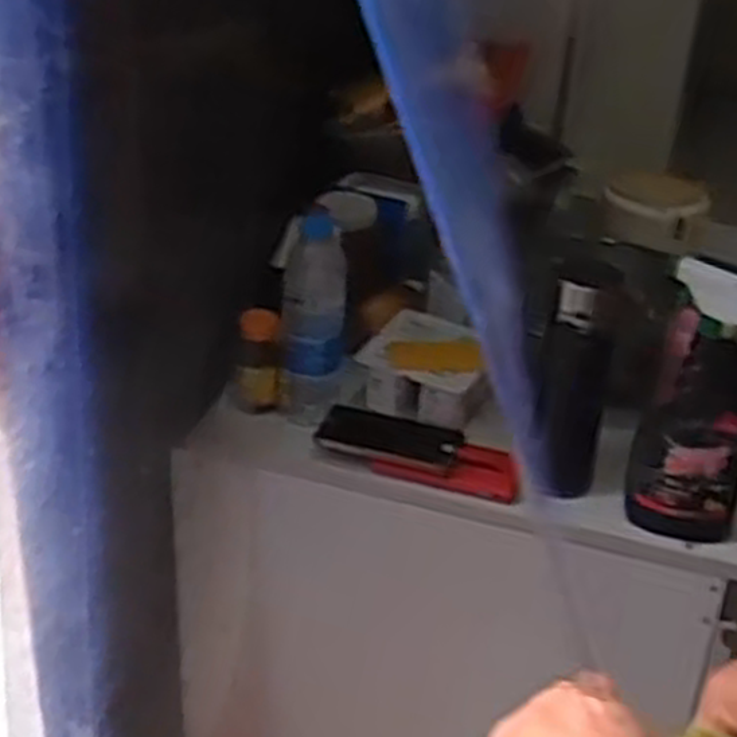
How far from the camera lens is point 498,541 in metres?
1.053

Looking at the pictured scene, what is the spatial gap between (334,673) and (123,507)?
34.9cm

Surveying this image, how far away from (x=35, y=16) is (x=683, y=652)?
796 millimetres

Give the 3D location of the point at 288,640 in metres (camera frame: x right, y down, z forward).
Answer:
(-0.087, 0.295, 1.198)

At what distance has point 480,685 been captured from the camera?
1.171 meters

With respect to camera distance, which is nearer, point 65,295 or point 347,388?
point 65,295

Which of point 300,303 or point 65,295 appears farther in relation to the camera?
point 300,303

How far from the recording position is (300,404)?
1.123 metres

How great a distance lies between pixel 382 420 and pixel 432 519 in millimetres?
110

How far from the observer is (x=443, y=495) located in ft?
3.408

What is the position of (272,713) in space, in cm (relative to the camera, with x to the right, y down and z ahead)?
(-10.8, 38.5, 124.0)

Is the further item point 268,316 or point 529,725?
point 268,316

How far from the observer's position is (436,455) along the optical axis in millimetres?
1035

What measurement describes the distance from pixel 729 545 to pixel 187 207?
0.714m

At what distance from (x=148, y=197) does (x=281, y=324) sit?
0.909 feet

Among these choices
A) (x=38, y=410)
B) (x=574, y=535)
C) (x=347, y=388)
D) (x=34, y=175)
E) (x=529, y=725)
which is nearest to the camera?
(x=529, y=725)

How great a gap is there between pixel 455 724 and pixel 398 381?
1.276ft

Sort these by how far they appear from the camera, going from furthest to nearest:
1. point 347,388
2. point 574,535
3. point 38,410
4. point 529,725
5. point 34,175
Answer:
point 347,388
point 574,535
point 38,410
point 34,175
point 529,725

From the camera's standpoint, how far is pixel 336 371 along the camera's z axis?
111.1 centimetres

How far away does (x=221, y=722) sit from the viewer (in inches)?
49.27

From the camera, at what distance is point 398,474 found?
3.421ft

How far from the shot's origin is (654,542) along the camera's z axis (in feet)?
3.248

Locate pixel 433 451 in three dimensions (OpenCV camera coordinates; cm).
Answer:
(6.3, 7.8, 103.8)
